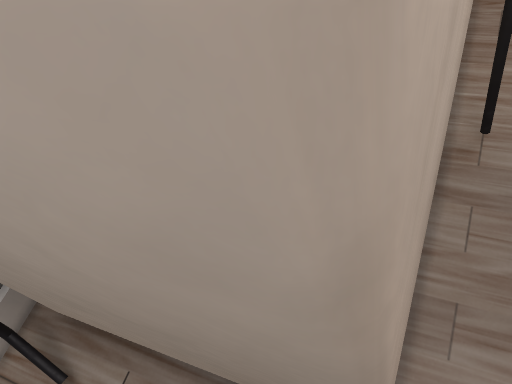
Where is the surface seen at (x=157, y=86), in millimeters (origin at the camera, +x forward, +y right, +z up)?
(111, -25, 27)

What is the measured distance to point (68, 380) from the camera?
3.887 ft

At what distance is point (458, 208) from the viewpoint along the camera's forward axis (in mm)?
1179

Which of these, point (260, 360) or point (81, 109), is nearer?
point (81, 109)

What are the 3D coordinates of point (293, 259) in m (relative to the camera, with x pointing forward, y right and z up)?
(0.191, 0.017, -0.030)

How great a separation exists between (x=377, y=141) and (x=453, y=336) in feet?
3.381

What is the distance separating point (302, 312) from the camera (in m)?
0.255

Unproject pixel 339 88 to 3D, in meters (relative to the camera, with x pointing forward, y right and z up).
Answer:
(0.114, 0.022, 0.027)

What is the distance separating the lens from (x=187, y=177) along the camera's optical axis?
15.1 cm

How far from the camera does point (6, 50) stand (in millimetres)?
123

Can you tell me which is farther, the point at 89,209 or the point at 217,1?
the point at 89,209

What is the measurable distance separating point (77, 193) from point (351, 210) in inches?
5.27

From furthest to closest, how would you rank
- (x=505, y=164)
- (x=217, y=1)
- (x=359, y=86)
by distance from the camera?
1. (x=505, y=164)
2. (x=359, y=86)
3. (x=217, y=1)

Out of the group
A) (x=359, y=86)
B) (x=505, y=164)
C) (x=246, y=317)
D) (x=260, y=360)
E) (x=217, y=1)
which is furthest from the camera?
(x=505, y=164)

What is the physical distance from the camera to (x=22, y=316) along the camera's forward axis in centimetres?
131.3

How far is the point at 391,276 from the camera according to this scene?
267mm

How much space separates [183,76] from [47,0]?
3.4 centimetres

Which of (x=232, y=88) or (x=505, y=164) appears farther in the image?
(x=505, y=164)

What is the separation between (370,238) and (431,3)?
0.322 ft

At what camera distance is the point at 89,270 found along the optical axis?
0.401m

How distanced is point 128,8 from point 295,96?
44mm

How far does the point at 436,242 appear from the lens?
3.750ft

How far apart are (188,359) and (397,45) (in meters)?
0.937
